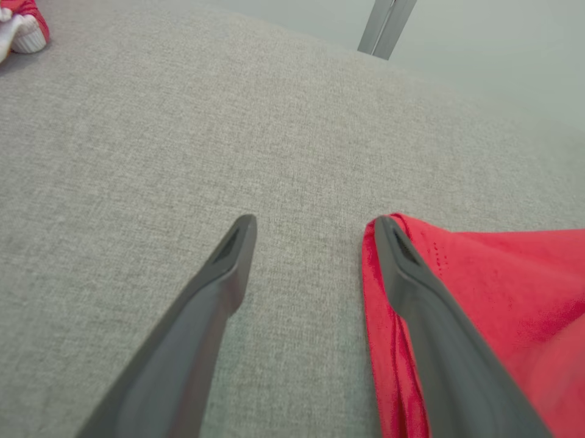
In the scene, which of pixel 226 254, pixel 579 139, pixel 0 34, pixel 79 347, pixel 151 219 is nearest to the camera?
pixel 226 254

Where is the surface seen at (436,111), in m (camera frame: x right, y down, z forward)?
(0.137, -0.103, 0.271)

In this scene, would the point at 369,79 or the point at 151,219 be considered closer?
the point at 151,219

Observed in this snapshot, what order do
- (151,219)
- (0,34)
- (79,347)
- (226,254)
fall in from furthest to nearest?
(0,34) > (151,219) > (79,347) > (226,254)

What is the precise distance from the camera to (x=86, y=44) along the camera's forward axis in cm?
21.6

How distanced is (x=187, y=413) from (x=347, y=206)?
13.1 cm

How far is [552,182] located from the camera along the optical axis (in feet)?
0.794

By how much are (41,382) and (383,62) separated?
37.9 cm

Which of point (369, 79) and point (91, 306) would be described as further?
point (369, 79)

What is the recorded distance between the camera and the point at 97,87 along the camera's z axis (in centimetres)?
18.8

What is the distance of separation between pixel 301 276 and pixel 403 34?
0.637m

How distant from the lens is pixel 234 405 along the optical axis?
11.1 cm

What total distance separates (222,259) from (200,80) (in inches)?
6.95

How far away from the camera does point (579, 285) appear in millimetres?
159

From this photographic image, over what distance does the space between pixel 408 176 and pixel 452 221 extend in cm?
4.2

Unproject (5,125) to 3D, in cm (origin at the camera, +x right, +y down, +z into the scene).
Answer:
(-15.4, -5.0, 15.7)

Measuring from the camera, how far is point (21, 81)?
0.179m

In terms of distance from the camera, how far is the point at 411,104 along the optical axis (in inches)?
10.48

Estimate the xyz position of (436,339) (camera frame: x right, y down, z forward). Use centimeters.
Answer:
(3.2, 2.7, 6.4)

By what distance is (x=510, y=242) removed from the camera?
0.173 m

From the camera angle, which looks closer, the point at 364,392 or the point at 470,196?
the point at 364,392

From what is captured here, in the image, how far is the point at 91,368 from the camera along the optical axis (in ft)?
0.352

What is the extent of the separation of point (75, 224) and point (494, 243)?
221 mm
